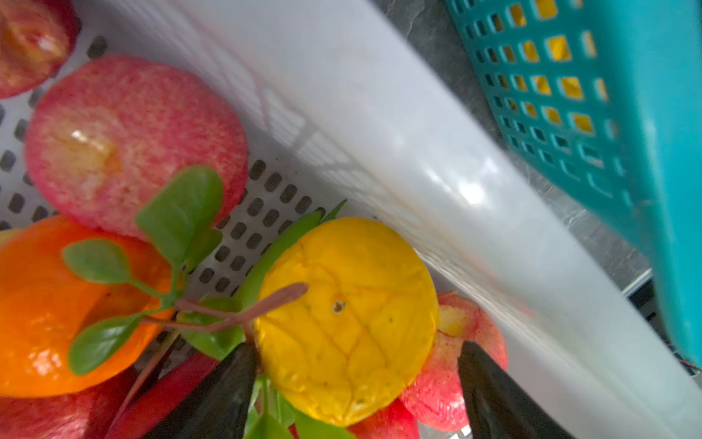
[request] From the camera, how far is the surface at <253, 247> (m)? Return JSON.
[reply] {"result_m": 0.15}
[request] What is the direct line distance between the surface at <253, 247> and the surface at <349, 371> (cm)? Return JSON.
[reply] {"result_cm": 9}
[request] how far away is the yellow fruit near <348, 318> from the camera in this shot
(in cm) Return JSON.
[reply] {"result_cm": 8}
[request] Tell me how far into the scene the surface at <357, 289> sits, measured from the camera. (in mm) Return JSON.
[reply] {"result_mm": 82}
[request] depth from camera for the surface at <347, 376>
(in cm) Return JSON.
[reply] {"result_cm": 8}
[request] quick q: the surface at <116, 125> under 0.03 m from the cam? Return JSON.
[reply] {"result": false}
